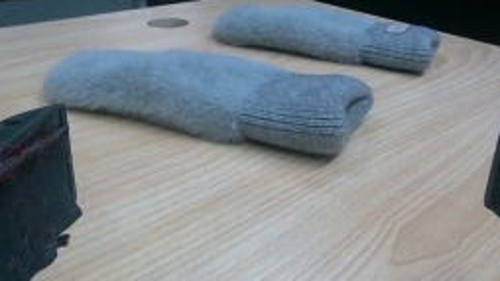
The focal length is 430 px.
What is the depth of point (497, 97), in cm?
33.9
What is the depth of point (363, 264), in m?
0.18
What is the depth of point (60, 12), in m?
1.59
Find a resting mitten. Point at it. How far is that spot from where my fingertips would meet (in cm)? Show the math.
Where the fingertips would meet: pixel (276, 136), depth ≈ 11.4 cm
Resting mitten: pixel (227, 99), depth ≈ 26.8 cm
Ahead = object depth − fingertip depth = 26.8 − 11.4 = 15.4 cm
Right of the fingertips ≈ -1.8 cm
Down from the fingertips ≈ -1.3 cm
Total distance = √(ahead² + right² + down²) = √(15.4² + (-1.8)² + (-1.3)²) = 15.6 cm
